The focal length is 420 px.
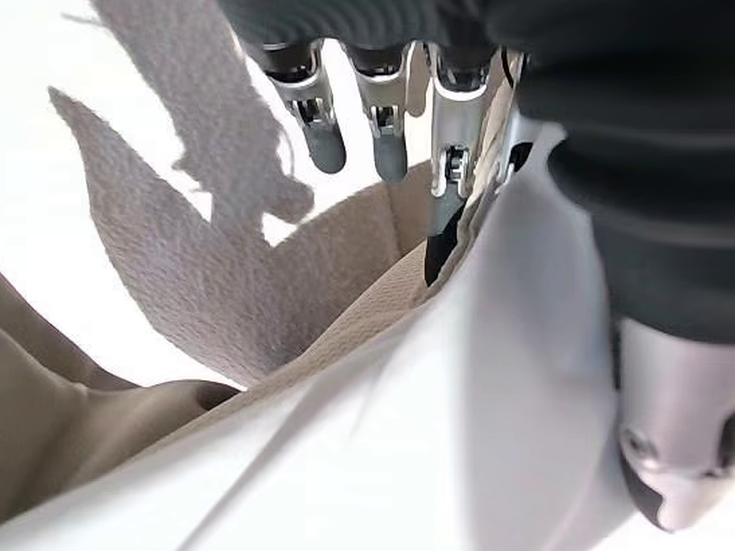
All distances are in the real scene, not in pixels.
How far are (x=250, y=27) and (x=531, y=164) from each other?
6.7 cm

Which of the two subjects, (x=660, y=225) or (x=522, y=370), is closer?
(x=660, y=225)

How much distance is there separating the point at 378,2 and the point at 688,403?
8.6 centimetres

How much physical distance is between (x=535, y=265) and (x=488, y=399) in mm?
33

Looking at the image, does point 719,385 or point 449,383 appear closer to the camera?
point 719,385

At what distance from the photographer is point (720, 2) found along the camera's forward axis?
0.040 metres

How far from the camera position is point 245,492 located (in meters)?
0.099

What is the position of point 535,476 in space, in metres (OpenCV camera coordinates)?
(0.039, 0.047, 0.094)

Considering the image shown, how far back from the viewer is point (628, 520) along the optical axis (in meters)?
0.101

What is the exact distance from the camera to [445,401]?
0.306 feet

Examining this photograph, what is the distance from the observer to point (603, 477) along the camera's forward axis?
96 millimetres

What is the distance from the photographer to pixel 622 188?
5.8 cm

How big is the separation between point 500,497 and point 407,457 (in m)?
0.023

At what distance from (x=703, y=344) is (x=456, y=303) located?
0.046 metres

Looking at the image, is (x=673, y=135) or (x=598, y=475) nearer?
(x=673, y=135)

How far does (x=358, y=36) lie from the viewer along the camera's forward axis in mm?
80

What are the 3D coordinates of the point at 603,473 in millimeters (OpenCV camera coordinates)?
(57, 48, 96)

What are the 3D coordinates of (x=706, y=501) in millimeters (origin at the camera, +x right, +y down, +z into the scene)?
(67, 45, 77)

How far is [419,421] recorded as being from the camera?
0.094m

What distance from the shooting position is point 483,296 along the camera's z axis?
0.095m

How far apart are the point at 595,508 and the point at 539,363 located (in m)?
0.039
